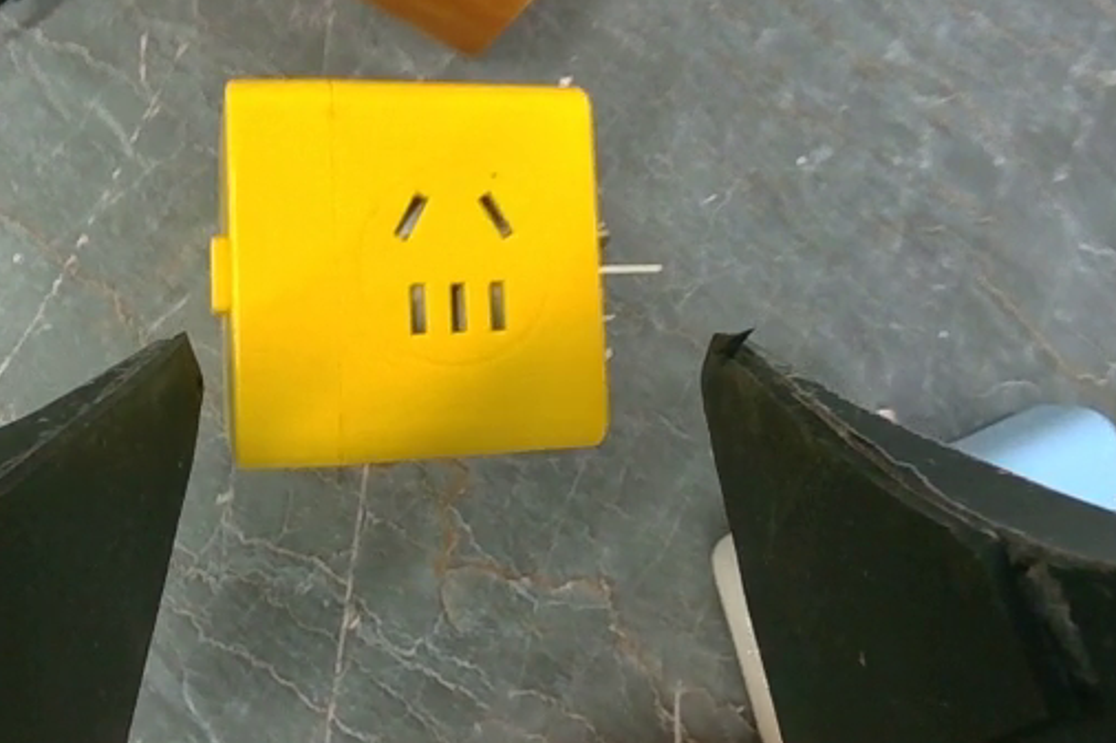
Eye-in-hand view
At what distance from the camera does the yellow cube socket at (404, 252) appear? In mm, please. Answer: 145 mm
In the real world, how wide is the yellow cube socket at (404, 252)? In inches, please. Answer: 2.4 in
